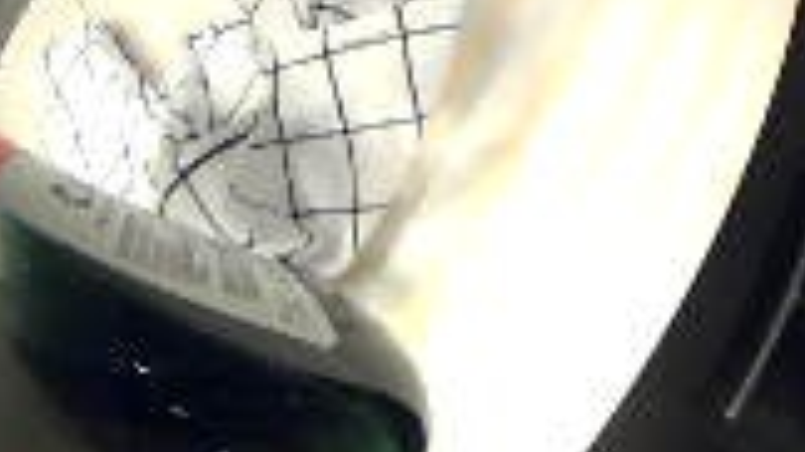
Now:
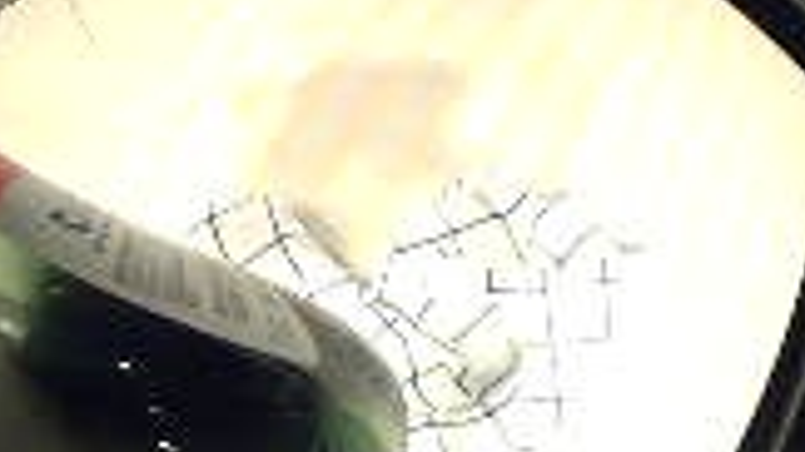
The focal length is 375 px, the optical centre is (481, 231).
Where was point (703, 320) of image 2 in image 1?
[591, 132]
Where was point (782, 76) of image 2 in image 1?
out of view
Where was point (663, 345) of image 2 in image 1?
[525, 159]
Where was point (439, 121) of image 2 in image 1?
out of view
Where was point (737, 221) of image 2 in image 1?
[651, 14]
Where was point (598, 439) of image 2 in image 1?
[429, 282]
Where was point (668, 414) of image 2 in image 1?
[536, 260]
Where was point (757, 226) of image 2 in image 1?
[684, 26]
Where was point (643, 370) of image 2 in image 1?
[494, 190]
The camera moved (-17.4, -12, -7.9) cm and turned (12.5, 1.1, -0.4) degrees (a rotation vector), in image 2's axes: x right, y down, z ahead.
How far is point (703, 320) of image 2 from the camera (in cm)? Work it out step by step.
Match in image 1: (591, 132)
Lens distortion: too large to triangulate
Estimated depth ≈ 39.9 cm
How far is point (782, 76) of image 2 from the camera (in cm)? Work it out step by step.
Match in image 1: out of view, so can't triangulate
Estimated depth ≈ 49.2 cm
